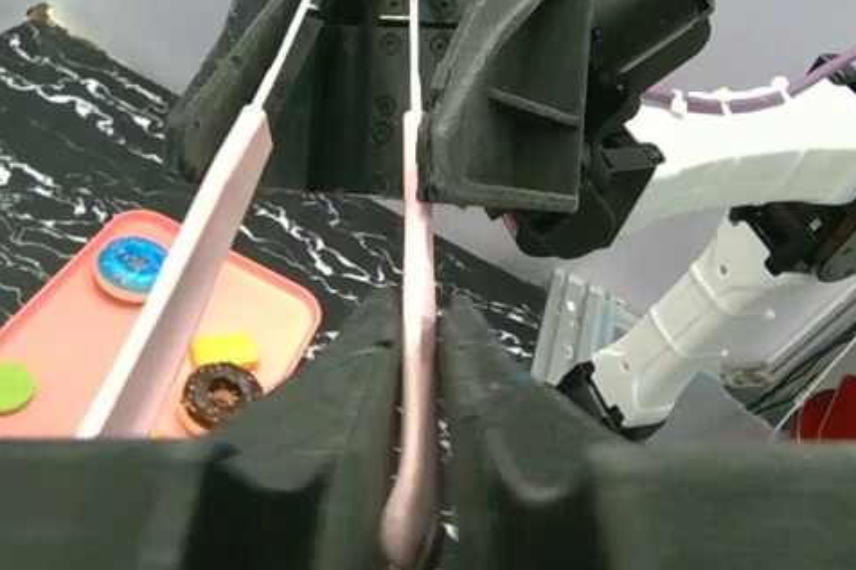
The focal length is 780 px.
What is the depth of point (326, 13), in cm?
21.3
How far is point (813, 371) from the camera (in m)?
0.918
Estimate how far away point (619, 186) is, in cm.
35.4
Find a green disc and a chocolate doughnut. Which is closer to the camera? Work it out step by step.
Green disc: pixel (2, 389), depth ≈ 58.5 cm
Chocolate doughnut: pixel (223, 387), depth ≈ 64.4 cm
Depths: 58.5 < 64.4
Closer to the camera: green disc
